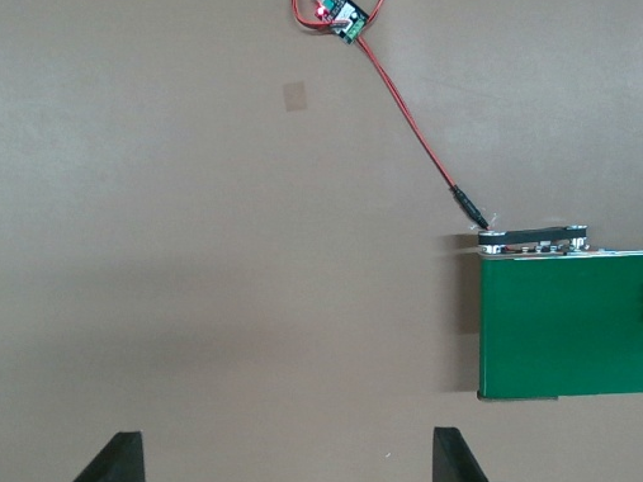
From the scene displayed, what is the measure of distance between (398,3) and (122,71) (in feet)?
1.013

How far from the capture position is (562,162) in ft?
1.791

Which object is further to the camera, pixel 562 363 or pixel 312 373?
pixel 312 373

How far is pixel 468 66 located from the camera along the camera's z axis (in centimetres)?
53.5

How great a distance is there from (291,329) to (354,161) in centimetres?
20.6

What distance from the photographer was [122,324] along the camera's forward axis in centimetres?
57.7

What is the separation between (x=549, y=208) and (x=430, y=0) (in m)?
0.262

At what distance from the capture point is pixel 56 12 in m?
0.536

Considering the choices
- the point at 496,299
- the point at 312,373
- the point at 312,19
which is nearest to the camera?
the point at 496,299

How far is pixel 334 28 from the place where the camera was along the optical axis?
1.730 feet

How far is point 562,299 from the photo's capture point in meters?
0.496

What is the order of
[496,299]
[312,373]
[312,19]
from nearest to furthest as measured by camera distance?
[496,299], [312,19], [312,373]

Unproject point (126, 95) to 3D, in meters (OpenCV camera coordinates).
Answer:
(-0.216, -0.160, 0.545)

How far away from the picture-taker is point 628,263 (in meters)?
0.490

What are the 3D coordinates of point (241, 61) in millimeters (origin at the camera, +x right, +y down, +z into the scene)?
(-87, -195, 538)

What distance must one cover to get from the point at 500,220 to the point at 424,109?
150 millimetres

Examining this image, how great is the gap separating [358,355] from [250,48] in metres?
0.366

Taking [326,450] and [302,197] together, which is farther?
[326,450]

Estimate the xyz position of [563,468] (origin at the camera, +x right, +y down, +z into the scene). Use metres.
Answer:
(0.298, 0.281, 0.591)

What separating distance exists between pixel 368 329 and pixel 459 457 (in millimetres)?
450

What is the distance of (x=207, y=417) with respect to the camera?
0.590 metres

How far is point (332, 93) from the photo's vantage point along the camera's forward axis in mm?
541

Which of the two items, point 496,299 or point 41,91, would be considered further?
point 41,91
